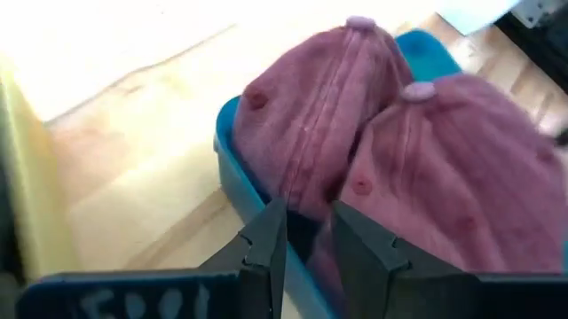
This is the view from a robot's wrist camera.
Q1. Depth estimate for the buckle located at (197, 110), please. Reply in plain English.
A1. I don't see any buckle in this image.

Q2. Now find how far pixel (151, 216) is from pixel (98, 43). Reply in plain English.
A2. Straight line: 12.5 cm.

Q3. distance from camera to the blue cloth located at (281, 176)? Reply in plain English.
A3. I'd need a view that shows the blue cloth, and this one doesn't.

